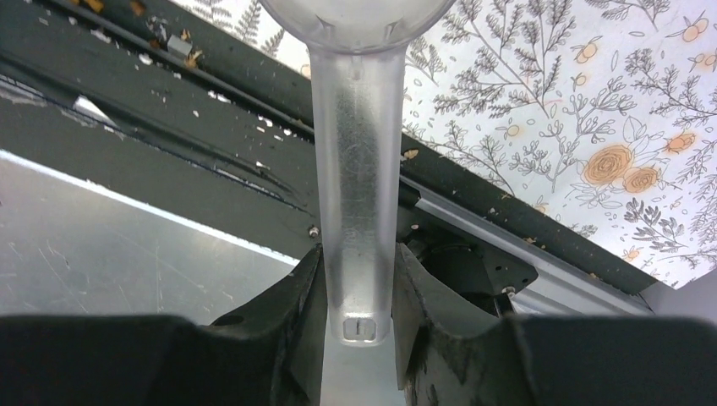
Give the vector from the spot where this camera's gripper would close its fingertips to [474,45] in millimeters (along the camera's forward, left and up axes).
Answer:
(90, -75, 125)

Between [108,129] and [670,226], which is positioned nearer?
[108,129]

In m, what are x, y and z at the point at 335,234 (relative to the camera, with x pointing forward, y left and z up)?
(0.113, 0.008, -0.008)

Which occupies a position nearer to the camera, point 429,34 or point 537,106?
point 429,34

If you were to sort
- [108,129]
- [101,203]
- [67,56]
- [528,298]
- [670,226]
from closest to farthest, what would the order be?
[67,56] → [108,129] → [101,203] → [670,226] → [528,298]

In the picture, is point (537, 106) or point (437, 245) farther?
point (437, 245)

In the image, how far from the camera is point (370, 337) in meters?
0.133

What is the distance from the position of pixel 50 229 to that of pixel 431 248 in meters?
0.336

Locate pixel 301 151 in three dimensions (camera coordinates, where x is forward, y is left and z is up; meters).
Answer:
(0.281, 0.047, 0.043)

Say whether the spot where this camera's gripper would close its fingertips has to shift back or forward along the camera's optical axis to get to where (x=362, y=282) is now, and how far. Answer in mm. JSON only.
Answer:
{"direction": "back", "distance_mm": 28}

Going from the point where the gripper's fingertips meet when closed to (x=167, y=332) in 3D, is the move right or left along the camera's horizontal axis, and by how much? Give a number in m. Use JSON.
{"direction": "left", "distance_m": 0.017}

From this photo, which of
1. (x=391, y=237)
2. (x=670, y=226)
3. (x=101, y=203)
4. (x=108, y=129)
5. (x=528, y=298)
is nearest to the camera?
(x=391, y=237)

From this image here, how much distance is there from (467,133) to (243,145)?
17.0 cm

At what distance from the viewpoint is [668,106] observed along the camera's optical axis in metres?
0.274

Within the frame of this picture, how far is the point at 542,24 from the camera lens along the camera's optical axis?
23.2 centimetres

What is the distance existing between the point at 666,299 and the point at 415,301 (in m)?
0.527

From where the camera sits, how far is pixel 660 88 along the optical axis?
26.4cm

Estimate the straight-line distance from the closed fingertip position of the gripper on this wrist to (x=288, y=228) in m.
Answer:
0.188

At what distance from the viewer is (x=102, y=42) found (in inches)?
8.89

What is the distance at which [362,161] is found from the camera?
100mm

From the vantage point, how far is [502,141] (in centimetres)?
28.6

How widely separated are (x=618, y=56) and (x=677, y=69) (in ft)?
0.160

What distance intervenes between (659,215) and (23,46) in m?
0.520

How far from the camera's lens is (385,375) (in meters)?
0.509

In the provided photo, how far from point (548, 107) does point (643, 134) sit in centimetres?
8.9

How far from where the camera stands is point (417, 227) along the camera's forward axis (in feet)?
1.071

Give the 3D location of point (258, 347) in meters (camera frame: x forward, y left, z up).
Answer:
(0.050, 0.014, -0.019)
